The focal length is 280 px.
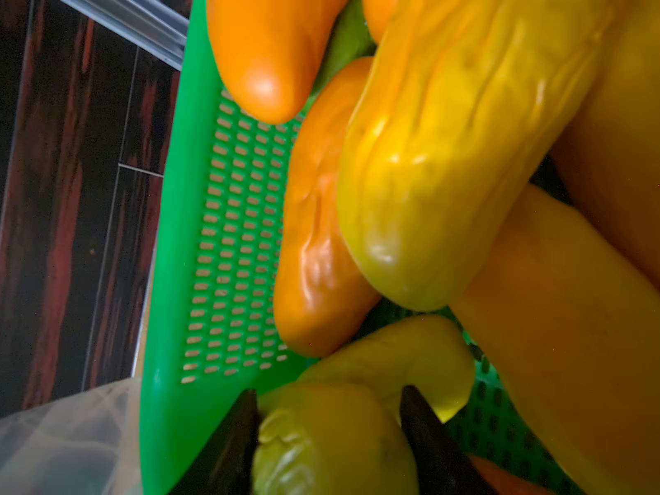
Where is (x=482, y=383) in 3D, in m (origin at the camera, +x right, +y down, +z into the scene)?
(0.069, 0.058, 0.130)

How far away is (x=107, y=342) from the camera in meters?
0.474

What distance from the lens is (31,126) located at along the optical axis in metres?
0.352

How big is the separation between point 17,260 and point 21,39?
26.6cm

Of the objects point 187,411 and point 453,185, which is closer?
point 453,185

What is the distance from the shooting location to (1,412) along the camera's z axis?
1.280 ft

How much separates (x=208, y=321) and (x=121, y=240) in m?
0.414

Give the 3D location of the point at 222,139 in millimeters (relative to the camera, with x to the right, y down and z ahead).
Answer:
(-61, -57, 155)

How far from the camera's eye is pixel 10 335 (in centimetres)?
38.0

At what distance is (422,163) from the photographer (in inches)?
2.47

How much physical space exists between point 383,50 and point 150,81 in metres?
0.527

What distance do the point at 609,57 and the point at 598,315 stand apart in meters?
0.058

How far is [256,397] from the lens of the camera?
0.287 feet

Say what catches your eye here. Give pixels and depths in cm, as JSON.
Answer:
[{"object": "green basket", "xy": [168, 300], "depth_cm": 14.8}, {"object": "yellow-green mango", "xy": [331, 446], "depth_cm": 6.2}]

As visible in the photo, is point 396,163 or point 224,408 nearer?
point 396,163

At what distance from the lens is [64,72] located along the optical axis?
36.5 cm

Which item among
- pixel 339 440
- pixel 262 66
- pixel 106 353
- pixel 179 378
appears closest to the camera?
pixel 339 440

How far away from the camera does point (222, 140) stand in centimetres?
15.5
